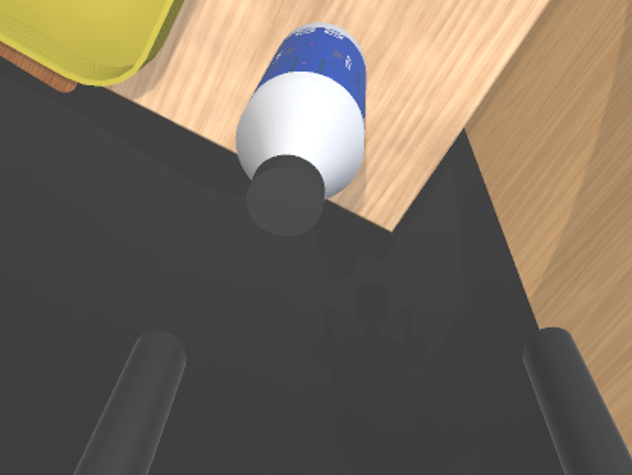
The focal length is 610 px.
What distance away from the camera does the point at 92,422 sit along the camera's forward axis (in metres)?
1.62

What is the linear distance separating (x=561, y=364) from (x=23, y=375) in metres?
1.66

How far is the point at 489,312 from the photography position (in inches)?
53.34

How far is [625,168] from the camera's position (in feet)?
1.54

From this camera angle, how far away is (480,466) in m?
1.61

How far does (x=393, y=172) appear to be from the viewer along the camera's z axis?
1.444 feet

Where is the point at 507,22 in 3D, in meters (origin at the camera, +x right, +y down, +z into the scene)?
(0.122, -0.137, 0.381)

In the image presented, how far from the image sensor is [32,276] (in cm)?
140.0

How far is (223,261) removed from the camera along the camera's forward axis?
1.34 metres

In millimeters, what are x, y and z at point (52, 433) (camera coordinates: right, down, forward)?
(-681, 509, 1655)

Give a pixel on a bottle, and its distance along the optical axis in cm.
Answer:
(303, 128), 26.0 cm

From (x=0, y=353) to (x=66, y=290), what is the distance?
27.7 centimetres

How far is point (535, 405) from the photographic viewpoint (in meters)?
1.49
